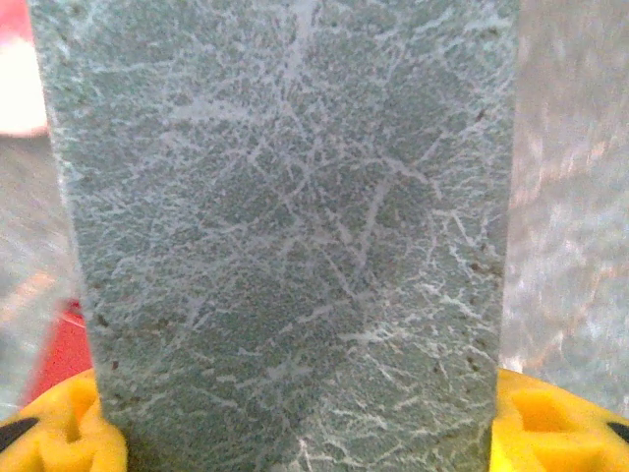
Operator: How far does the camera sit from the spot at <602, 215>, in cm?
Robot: 15.9 cm
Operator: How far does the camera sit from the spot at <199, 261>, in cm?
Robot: 5.5 cm
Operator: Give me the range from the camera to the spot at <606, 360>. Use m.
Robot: 0.160 m
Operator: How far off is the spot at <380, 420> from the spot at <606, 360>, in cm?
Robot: 15.1 cm
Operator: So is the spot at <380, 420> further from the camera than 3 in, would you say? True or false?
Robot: false
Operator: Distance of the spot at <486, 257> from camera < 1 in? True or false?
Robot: false
